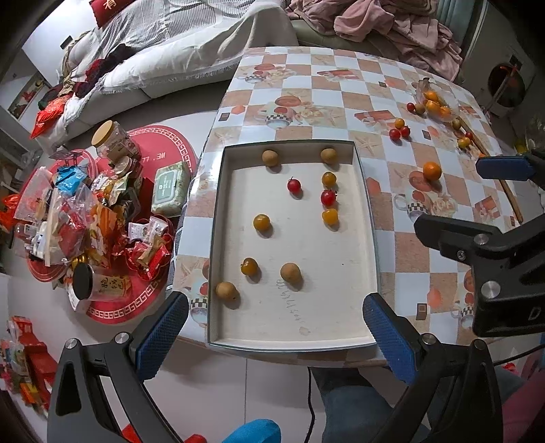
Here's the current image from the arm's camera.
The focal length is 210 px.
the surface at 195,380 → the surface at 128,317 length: 48.2 centimetres
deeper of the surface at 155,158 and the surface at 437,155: the surface at 155,158
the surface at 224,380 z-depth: 71.6 centimetres
